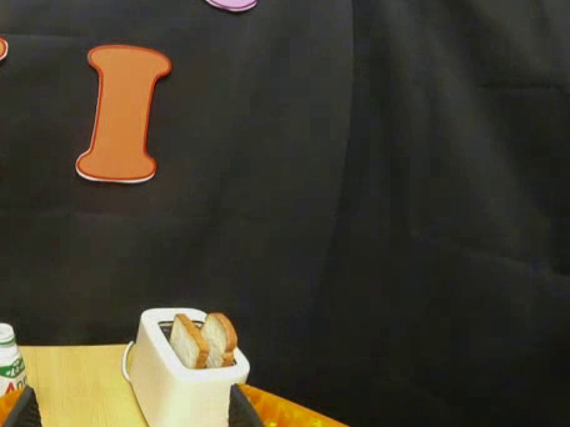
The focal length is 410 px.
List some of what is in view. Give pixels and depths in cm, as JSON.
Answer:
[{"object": "small bottle", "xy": [5, 361], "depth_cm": 38.3}]

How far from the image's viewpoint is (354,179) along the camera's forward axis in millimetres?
993

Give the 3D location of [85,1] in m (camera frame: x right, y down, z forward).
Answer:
(-0.340, -0.474, 0.606)

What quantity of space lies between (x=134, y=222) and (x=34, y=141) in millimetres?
275

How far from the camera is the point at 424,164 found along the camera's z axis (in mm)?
844

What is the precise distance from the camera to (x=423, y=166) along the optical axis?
33.38 inches

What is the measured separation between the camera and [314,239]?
3.397ft

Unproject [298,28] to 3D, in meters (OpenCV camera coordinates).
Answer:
(0.068, -0.501, 0.893)

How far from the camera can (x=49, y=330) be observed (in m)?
0.725

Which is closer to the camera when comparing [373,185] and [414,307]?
[414,307]

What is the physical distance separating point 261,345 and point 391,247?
1.439 feet

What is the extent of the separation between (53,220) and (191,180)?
11.84 inches

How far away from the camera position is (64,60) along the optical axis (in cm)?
61.3

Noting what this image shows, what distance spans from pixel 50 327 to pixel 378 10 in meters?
1.199

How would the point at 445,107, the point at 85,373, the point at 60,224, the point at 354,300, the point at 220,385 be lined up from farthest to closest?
the point at 354,300 → the point at 445,107 → the point at 60,224 → the point at 85,373 → the point at 220,385

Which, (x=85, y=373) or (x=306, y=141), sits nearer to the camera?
(x=85, y=373)

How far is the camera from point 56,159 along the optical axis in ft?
2.141

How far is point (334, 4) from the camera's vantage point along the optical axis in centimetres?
95.1
